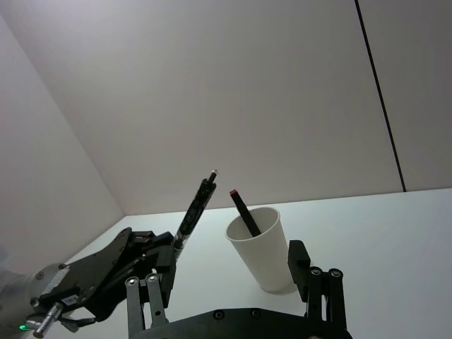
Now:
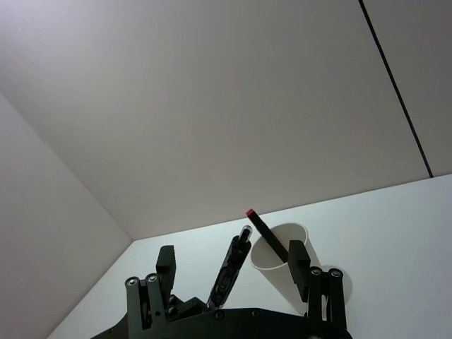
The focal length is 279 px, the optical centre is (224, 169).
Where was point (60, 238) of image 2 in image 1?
[57, 199]
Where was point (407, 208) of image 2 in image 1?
[376, 215]
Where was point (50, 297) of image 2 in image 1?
[39, 251]
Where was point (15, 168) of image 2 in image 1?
[28, 126]
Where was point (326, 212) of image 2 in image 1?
[306, 211]
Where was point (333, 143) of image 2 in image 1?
[322, 147]
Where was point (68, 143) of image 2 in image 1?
[81, 111]
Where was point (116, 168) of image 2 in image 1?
[120, 142]
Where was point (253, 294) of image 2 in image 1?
[225, 270]
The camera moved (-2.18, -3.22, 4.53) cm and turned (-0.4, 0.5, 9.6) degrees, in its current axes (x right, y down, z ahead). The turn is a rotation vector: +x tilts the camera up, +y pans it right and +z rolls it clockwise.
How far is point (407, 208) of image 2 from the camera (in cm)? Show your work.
In image 1: (376, 215)
Lens distortion: small
Corrected for the turn = (376, 215) rotated by (0.4, -0.5, -9.6) degrees = (378, 187)
Shift in x = 378 - 407 = -29 px
Pixels from centre = 378 - 224 = 154 px
Depth = (focal length * move right - pixels from centre * move ahead) / shift = (279 * (-2.18) - 154 * 4.53) / (-29) = (-608.22 - 697.62) / (-29) = -1305.84 / (-29) = 45.0 cm
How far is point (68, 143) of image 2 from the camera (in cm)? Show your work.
In image 1: (81, 111)
Lens distortion: small
Corrected for the turn = (81, 111) rotated by (0.4, -0.5, -9.6) degrees = (70, 134)
Shift in y = 134 - 143 = -9 px, too small to triangulate
Estimated depth ~ 86.3 cm
